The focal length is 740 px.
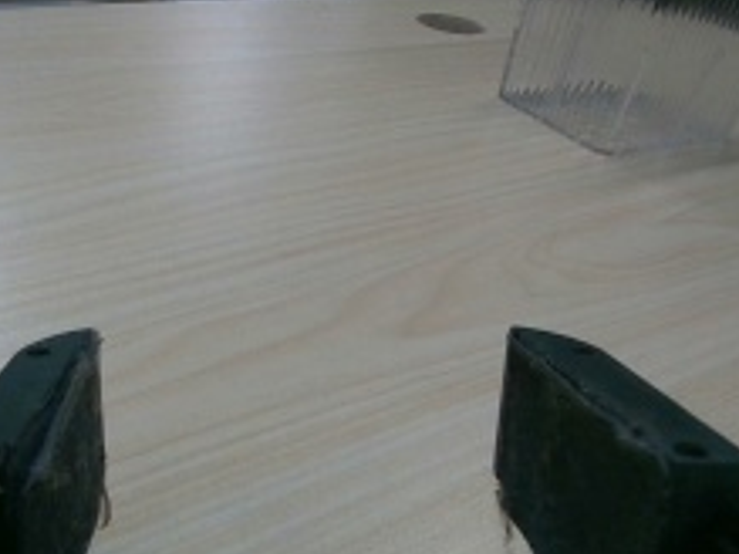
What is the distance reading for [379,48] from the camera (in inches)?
18.40

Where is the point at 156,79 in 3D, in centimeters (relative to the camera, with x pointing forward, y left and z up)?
(36.4, 10.8, 10.0)

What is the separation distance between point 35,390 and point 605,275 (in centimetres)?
24.1

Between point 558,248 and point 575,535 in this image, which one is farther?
point 558,248

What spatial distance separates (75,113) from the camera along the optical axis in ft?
1.034

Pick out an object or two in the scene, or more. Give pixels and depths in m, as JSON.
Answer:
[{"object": "cup", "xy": [663, 28], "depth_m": 0.347}]

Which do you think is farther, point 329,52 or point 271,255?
point 329,52

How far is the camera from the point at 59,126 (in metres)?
0.302

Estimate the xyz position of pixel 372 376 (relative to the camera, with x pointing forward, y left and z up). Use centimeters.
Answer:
(20.9, 0.0, -2.8)

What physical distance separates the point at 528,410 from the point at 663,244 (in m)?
0.238

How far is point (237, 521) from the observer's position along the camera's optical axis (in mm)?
157

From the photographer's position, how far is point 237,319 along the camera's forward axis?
0.218 metres

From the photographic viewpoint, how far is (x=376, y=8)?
21.61 inches

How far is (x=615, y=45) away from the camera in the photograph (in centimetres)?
36.2

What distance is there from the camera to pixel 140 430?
173 millimetres

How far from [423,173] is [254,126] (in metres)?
0.080

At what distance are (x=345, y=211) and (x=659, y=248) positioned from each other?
125 millimetres

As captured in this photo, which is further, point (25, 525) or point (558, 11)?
point (558, 11)
